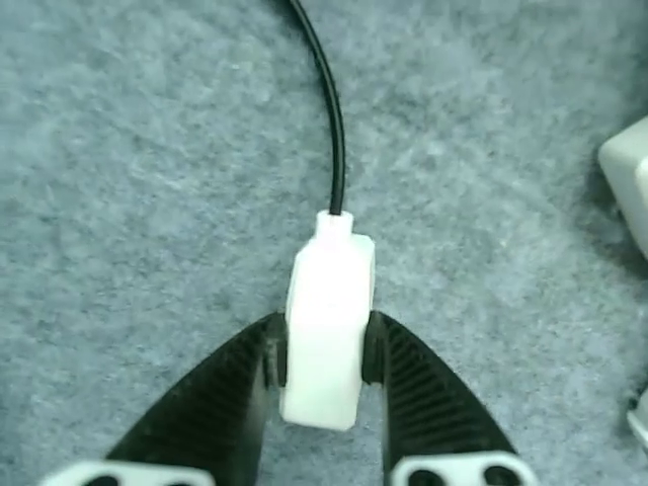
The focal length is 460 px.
Query: Determine whether the white block seen at <326, 294> is wider than 5.2 centimetres. (Y/N)
Result: N
Query: Before I go further, how long is the white block seen at <326, 294>? Don't use digits.
Result: six centimetres
Query: What is the distance between the camera and the white block seen at <326, 294>? Don't use digits.
Result: twelve centimetres
